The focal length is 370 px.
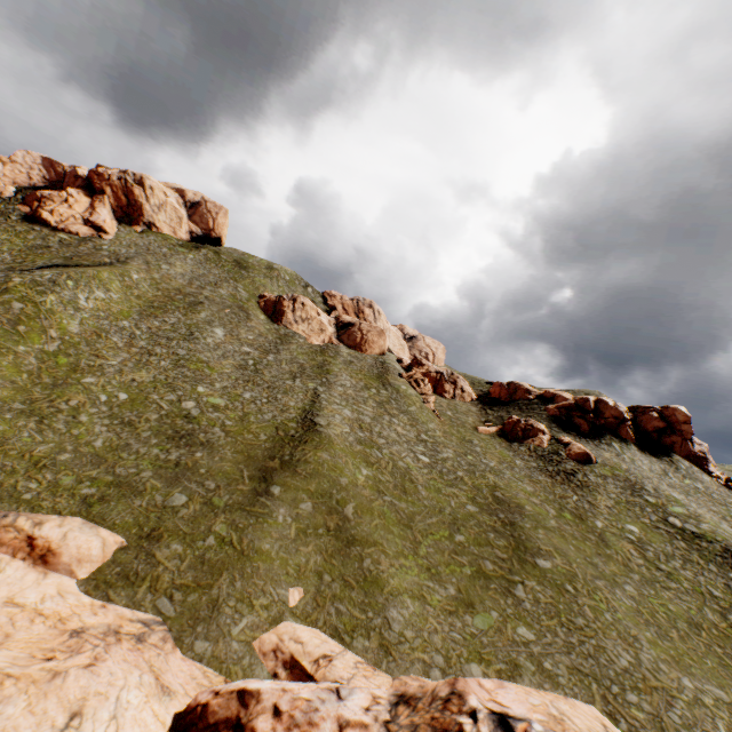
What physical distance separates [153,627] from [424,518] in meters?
19.8

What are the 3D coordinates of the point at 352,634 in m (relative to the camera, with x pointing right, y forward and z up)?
(-0.69, 19.22, -14.08)

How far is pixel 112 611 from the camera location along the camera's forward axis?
16984mm

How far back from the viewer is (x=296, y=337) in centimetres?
6066

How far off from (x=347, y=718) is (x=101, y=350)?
3991 centimetres

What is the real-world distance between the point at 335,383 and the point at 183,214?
57.4 metres

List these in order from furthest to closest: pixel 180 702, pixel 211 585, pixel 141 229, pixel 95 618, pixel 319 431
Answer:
pixel 141 229, pixel 319 431, pixel 211 585, pixel 95 618, pixel 180 702

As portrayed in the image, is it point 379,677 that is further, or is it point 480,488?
point 480,488

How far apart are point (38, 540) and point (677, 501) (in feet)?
183

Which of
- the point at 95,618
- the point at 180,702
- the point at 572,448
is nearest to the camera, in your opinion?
the point at 180,702

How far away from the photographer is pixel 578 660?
67.1 ft

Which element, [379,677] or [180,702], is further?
[379,677]

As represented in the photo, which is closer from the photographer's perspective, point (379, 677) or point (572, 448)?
point (379, 677)

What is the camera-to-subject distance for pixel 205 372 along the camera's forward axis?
42.2 meters

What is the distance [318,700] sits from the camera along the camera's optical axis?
12250mm

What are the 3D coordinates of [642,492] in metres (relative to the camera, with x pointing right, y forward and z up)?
(30.90, 40.94, -14.14)

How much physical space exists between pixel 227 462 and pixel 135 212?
65.8 meters

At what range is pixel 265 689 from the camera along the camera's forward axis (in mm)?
12148

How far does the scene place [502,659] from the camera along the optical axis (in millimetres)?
19719

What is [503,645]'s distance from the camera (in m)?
20.5

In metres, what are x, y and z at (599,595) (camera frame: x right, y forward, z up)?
(16.30, 25.50, -15.98)

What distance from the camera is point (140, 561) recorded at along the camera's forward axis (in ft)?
66.1

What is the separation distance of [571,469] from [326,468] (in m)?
30.2
